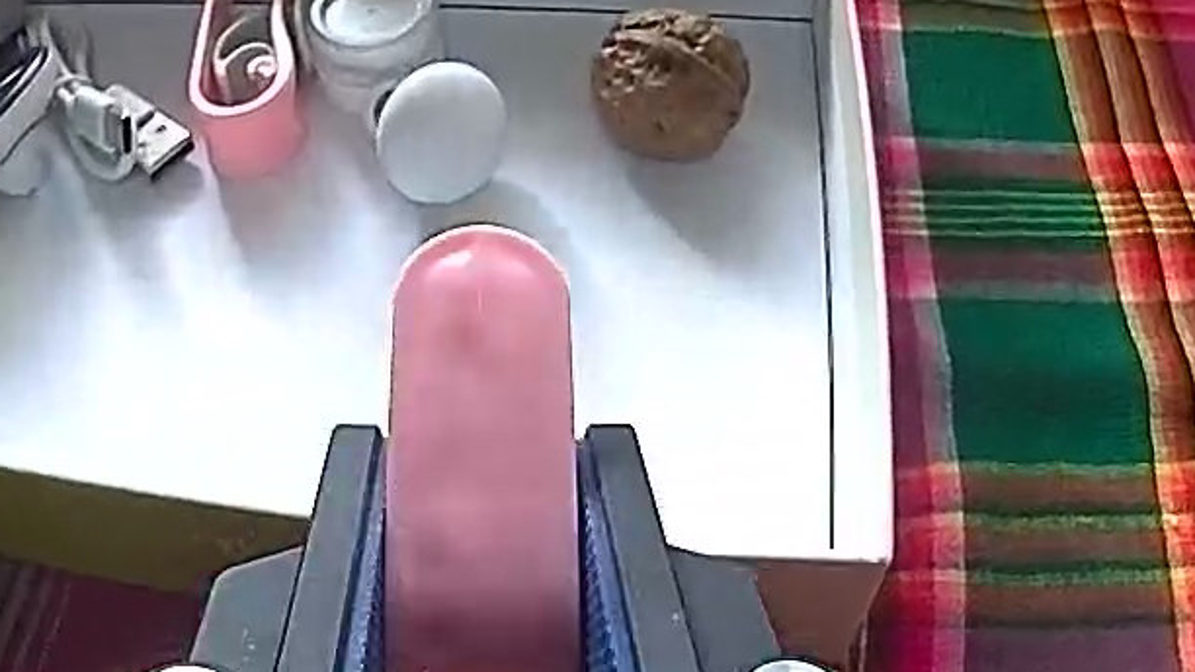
* **required jaw opening for the white ball @ column 450, row 116:** 2.3 cm
* **distance from camera to the white ball @ column 450, row 116:** 21.6 cm
* **the white ball @ column 450, row 116 / the pink rounded clip @ column 481, row 319 distance:** 10.3 cm
